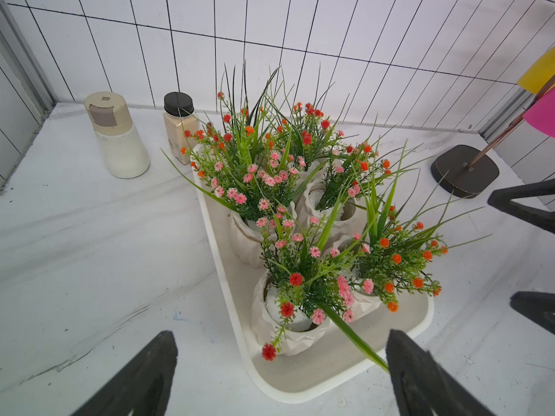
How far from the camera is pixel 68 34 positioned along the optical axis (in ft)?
1.33

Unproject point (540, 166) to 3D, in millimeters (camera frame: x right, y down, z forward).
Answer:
(733, -110, 651)

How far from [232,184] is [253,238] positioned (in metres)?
0.08

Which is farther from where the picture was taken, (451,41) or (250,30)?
(451,41)

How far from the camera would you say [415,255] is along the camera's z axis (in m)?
0.23

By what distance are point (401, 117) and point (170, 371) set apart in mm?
768

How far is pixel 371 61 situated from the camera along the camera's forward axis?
0.54 metres

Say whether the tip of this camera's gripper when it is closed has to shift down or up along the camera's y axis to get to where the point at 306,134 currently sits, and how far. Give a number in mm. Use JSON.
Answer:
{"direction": "up", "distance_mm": 135}

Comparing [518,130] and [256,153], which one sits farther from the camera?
[518,130]

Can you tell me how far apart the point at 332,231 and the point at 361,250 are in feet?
0.30

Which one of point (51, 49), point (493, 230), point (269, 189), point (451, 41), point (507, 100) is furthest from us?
point (507, 100)

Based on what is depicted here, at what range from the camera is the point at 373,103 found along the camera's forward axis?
0.62 meters

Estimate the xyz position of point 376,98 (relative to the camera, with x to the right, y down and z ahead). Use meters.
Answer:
(0.257, -0.268, 0.611)

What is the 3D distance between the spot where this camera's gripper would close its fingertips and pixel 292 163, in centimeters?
19.3

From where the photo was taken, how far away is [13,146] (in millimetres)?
386

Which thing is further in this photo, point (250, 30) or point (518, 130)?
point (518, 130)

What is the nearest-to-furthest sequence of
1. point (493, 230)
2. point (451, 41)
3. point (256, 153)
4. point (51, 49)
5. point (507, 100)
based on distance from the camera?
1. point (256, 153)
2. point (51, 49)
3. point (493, 230)
4. point (451, 41)
5. point (507, 100)

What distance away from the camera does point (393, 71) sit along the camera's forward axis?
1.849 ft

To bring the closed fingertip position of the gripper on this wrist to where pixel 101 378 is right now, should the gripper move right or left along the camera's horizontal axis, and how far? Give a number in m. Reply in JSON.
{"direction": "left", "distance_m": 0.180}

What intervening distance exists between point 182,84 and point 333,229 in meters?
0.44

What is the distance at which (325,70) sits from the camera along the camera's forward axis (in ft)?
1.75

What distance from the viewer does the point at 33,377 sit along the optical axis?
22.7 centimetres

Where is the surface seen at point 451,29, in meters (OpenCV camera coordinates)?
(0.380, -0.367, 0.513)

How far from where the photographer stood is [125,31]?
0.42 meters

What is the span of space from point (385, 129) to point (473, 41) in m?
0.25

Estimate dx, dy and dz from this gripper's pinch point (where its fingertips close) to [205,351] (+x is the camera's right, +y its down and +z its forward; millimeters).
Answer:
(-83, 104, 173)

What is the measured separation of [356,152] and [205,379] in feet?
0.99
